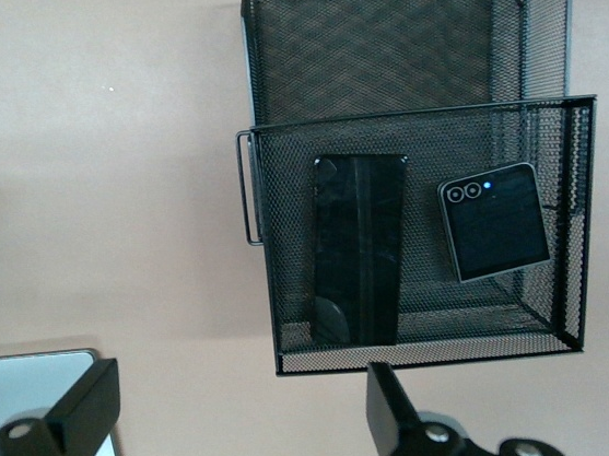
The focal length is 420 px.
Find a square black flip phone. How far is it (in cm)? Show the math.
Position in the image: (494, 223)
Edge pixels: (483, 173), (507, 270)
Span in pixels = sqrt((507 - 483)^2 + (270 - 173)^2) = 100 px
True span: about 8.0 cm
Depth = focal length * true span / span in pixels = 420 * 8.0 / 100 = 33.6 cm
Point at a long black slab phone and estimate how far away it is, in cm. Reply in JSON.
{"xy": [359, 250], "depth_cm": 33.2}
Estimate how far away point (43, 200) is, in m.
0.475
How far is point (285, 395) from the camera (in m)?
0.514
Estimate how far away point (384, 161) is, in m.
0.319
